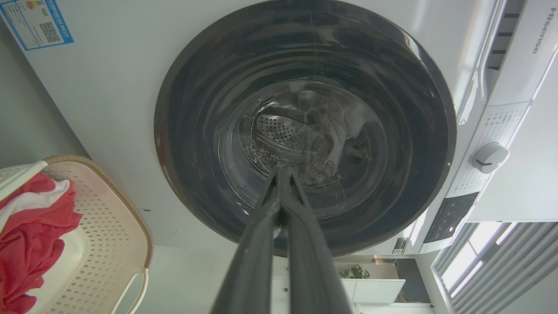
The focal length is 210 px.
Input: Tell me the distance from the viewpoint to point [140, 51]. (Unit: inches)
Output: It's roughly 12.0 in from the lens.
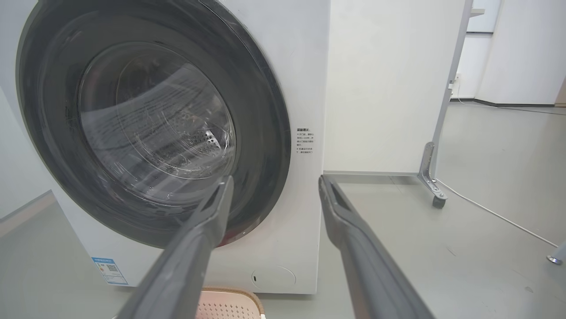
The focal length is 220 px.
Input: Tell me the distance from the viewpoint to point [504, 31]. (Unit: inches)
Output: It's roughly 98.8 in from the lens.
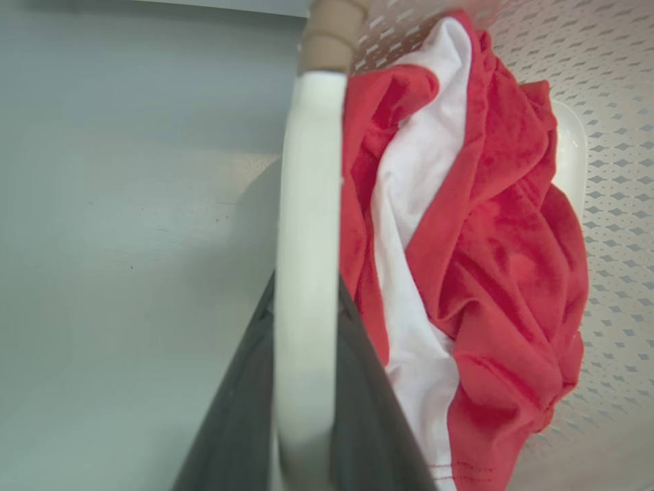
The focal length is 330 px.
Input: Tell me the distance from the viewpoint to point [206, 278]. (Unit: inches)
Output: It's roughly 7.9 in from the lens.
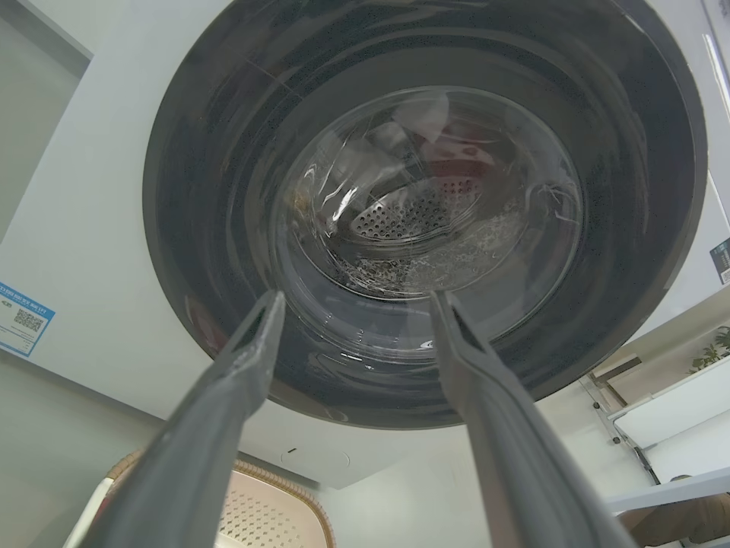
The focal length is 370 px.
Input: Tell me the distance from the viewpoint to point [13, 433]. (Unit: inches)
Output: It's roughly 15.9 in from the lens.
